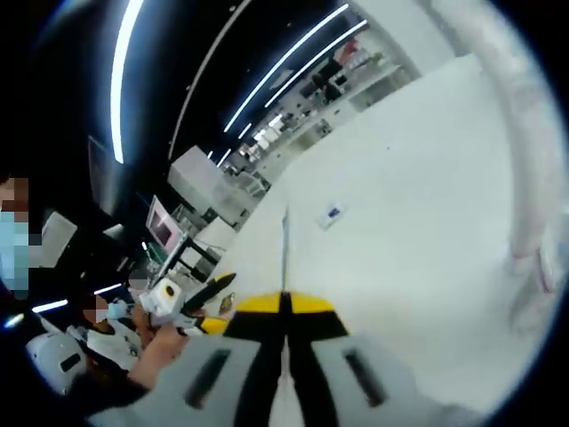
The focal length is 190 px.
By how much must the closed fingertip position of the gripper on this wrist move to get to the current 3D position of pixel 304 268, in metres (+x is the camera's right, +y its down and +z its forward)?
(0.024, 0.042, 0.178)

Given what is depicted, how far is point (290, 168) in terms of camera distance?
40.75 inches

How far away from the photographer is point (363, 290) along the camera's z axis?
0.188 metres

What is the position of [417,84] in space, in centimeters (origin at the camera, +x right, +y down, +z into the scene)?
(56.2, -52.9, 49.5)

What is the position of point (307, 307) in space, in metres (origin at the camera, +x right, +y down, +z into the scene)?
(0.012, 0.049, 0.086)

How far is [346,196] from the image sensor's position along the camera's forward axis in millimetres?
370

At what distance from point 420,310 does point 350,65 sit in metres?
5.254

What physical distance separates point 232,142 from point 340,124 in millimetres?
3938

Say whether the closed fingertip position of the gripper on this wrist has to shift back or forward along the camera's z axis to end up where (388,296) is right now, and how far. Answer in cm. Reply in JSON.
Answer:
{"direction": "forward", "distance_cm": 2.9}

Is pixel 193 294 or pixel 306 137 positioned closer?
pixel 193 294

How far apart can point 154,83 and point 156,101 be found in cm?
44.9

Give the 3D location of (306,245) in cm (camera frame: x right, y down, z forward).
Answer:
(4.4, 6.7, 35.8)

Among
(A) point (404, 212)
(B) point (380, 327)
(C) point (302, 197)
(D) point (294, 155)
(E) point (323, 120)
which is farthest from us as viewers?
(D) point (294, 155)

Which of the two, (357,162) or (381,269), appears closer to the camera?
(381,269)

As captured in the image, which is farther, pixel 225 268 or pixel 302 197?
pixel 225 268

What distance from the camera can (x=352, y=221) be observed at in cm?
30.1

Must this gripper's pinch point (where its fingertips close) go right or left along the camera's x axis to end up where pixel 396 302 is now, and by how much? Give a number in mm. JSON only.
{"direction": "right", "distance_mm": 101}

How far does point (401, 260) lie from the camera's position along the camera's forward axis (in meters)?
0.175

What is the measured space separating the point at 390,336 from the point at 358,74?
5.232m

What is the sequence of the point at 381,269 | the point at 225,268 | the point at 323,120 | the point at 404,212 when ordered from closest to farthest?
the point at 381,269 < the point at 404,212 < the point at 225,268 < the point at 323,120

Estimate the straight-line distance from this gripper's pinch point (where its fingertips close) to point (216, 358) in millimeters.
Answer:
89

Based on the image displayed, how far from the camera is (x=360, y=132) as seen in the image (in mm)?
594

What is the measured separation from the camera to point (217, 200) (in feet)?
15.151

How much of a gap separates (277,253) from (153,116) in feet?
11.399

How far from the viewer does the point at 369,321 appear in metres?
0.152

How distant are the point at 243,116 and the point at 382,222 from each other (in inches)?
213.91

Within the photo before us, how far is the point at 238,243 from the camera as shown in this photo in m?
0.722
